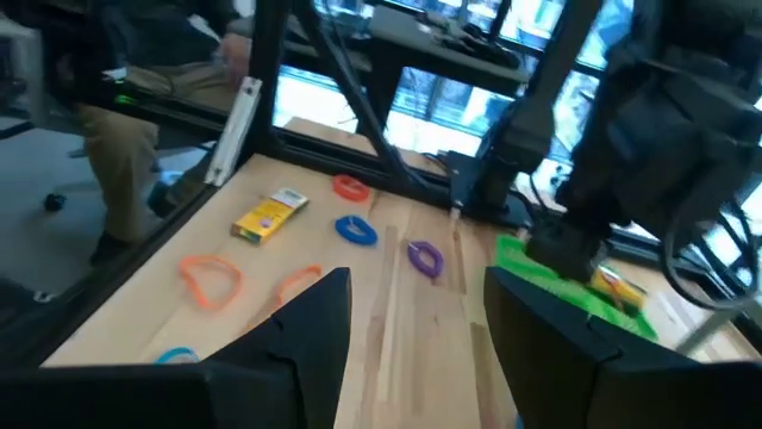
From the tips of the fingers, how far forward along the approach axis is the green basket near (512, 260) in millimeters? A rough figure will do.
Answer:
Estimated 314 mm.
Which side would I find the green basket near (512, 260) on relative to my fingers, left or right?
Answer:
Right!
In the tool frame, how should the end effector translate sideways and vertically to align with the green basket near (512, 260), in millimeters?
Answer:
Move 136 mm to the right and 157 mm down.
